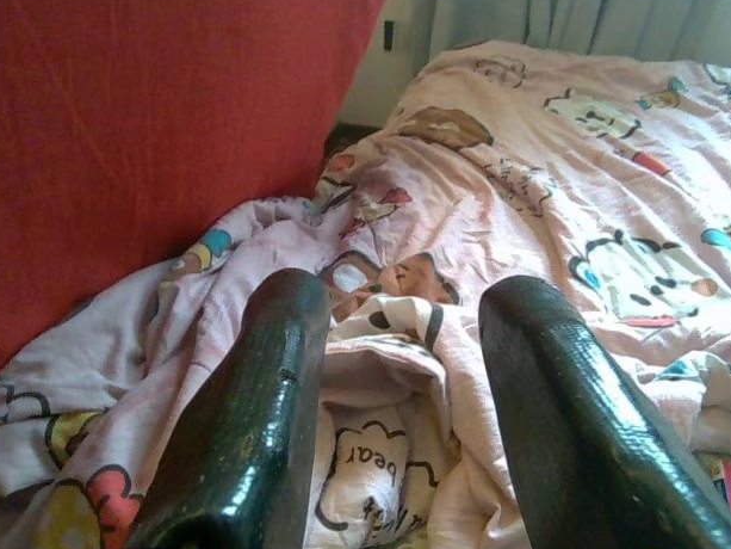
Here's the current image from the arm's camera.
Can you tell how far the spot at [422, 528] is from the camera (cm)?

37.6 cm

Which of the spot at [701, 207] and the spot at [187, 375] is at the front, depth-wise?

the spot at [187, 375]

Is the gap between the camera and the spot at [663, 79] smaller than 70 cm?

no

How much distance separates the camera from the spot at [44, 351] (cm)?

38.5 cm

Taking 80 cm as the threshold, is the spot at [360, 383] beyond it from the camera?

no

